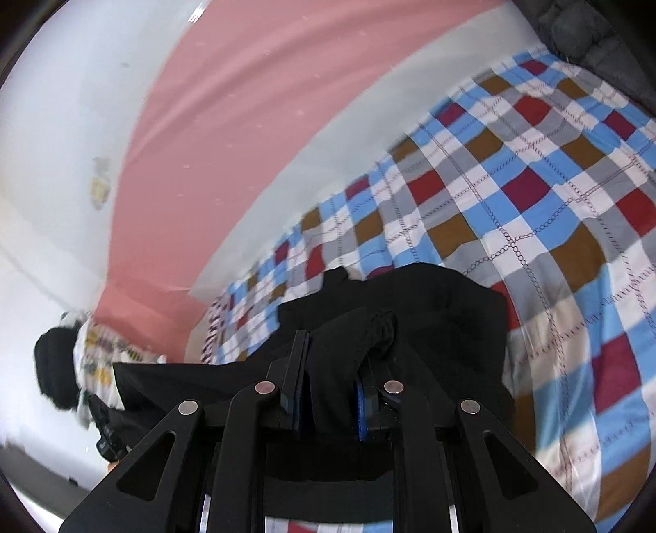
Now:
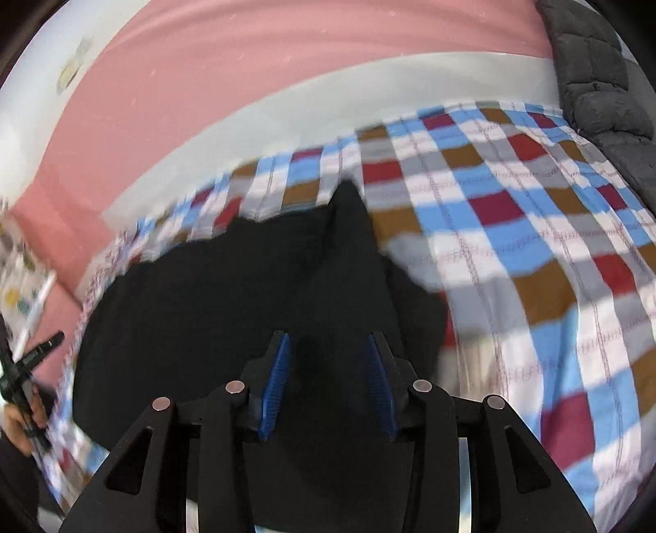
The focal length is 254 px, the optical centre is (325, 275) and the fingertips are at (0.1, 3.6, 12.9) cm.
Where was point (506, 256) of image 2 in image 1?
[543, 234]
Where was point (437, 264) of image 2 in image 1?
[492, 260]
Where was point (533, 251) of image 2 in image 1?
[563, 220]
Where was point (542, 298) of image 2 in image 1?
[578, 262]
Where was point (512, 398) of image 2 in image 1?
[566, 354]
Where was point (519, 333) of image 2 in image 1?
[564, 299]
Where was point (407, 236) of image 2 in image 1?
[464, 243]
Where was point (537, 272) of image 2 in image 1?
[570, 240]
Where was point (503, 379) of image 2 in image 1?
[557, 340]
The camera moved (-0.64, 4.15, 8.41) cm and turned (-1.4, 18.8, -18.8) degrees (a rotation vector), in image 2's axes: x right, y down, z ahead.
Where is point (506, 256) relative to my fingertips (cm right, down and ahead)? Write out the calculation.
Match in image 1: (543, 234)
Lens distortion: too large to triangulate
Depth by eye ≈ 23.7 cm
Right of the camera ≈ 20.8 cm
Down from the camera ≈ -2.1 cm
Offset = (right, down, depth) − fingertips = (20.8, -2.1, 23.7) − (0.1, 3.6, 12.9) = (20.7, -5.7, 10.8) cm
Would the fingertips close on that exact spot? no
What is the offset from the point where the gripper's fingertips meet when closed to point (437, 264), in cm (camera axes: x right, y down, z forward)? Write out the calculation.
Match in image 1: (492, 260)
Lens distortion: too large to triangulate
Depth by eye ≈ 26.4 cm
Right of the camera ≈ 12.5 cm
Down from the camera ≈ -1.3 cm
Offset = (right, down, depth) − fingertips = (12.5, -1.3, 26.4) − (0.1, 3.6, 12.9) = (12.4, -4.9, 13.5) cm
Would the fingertips close on that exact spot? no
